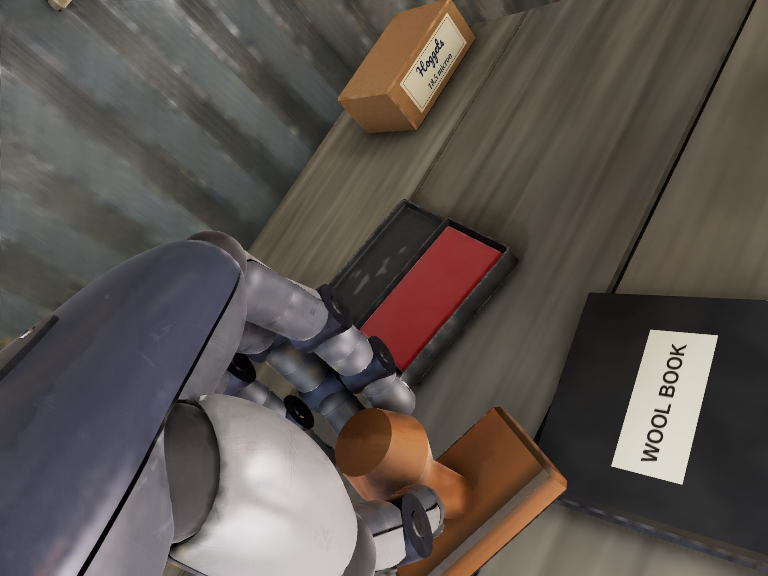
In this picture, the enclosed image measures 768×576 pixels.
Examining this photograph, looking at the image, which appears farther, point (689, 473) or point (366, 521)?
point (689, 473)

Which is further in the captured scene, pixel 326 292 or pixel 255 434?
pixel 326 292

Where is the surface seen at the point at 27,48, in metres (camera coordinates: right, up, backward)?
(-0.310, 0.208, -0.518)

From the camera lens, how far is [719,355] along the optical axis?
26.3 centimetres

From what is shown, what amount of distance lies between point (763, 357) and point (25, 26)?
1.957ft

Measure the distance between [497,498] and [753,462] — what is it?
4.29 inches

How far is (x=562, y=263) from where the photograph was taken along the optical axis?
1.196ft

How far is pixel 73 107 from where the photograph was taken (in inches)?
21.21

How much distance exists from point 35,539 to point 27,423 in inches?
0.65

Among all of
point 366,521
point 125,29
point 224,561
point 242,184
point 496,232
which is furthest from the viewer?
point 242,184

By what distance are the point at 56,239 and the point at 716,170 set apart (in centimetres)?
53.4

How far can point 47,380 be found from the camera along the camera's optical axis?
0.280ft

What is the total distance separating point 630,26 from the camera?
451 millimetres

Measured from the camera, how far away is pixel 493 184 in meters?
0.447

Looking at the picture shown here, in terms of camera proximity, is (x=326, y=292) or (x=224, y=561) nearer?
(x=224, y=561)

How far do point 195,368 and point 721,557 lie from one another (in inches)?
8.94

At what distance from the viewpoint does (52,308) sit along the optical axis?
55.0 cm

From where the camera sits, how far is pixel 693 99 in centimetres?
37.3

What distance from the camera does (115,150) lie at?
56.3 cm

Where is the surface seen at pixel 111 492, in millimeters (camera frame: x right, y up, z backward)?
(-35, -27, -77)

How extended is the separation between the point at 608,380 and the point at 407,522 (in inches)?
6.80

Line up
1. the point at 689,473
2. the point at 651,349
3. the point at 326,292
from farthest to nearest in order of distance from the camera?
1. the point at 651,349
2. the point at 689,473
3. the point at 326,292

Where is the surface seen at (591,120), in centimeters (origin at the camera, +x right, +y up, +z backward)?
(14.6, 11.8, -42.0)
